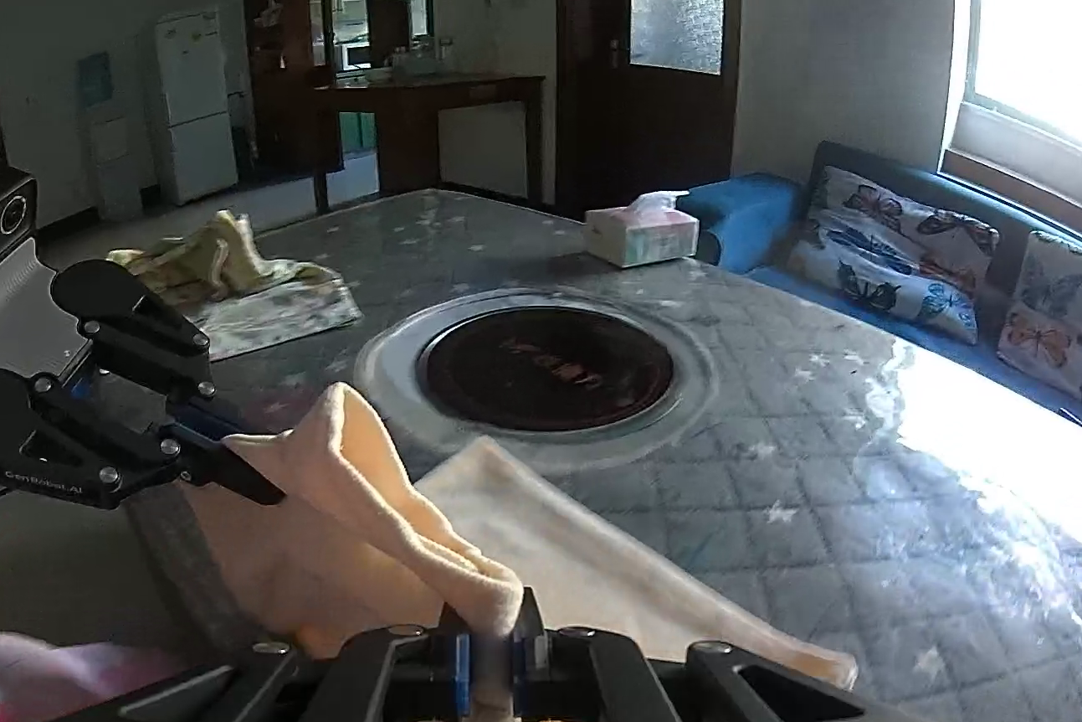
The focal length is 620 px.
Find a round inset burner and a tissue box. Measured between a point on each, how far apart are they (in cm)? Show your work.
Round inset burner: at (522, 368), depth ~ 54.4 cm
Tissue box: at (620, 236), depth ~ 70.4 cm
Difference across the image ~ 22.6 cm
Depth difference = 70.4 - 54.4 = 16.0 cm
Total distance = sqrt(difference across the image**2 + depth difference**2) = sqrt(22.6**2 + 16.0**2) = 27.7 cm
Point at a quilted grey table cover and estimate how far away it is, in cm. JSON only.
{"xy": [894, 508], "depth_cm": 38.2}
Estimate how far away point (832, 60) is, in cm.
154.5
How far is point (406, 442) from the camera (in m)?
0.458
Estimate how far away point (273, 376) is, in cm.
53.9
